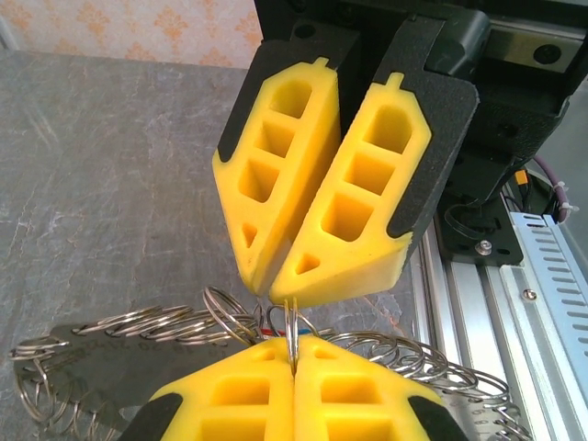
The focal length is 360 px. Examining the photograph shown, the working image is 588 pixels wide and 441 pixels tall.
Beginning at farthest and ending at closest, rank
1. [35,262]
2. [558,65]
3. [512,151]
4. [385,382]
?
[35,262] > [512,151] > [558,65] > [385,382]

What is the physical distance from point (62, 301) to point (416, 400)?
0.303 metres

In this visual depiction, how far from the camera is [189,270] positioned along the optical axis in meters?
0.308

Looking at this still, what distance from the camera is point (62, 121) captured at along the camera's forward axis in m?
0.461

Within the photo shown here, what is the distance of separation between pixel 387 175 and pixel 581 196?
41.3cm

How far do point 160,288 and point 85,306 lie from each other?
57 millimetres

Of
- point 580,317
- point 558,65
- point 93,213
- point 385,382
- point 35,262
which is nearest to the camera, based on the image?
point 385,382

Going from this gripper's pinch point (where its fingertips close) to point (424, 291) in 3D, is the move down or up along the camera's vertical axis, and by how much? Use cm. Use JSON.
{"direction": "down", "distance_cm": 2.4}

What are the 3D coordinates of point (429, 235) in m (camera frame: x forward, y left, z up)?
(0.336, -0.130, -0.013)

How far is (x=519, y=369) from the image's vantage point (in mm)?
256

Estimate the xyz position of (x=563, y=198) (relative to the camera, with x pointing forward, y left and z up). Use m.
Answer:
(0.368, -0.282, 0.023)

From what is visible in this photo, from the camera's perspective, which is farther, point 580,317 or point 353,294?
point 580,317

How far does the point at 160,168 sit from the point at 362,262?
360 mm

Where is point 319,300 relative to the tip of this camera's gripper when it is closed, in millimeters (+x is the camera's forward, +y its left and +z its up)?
(5, -7, 13)

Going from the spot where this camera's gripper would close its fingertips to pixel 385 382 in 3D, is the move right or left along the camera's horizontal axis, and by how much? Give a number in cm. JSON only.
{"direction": "right", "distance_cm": 1.7}

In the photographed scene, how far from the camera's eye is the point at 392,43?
91mm

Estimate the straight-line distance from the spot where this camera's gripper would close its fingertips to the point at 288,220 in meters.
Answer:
0.035

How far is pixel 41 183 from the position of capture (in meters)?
0.379

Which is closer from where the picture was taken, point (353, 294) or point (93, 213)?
point (353, 294)

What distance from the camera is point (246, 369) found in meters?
0.073

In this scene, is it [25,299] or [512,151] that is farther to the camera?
[25,299]

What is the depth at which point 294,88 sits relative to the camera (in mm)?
101

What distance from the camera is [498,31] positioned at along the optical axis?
3.74 inches

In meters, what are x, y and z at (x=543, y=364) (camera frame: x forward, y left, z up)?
(0.258, -0.183, -0.103)

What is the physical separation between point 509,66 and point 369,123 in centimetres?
5.2

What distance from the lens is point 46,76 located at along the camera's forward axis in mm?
544

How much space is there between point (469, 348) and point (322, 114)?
245 mm
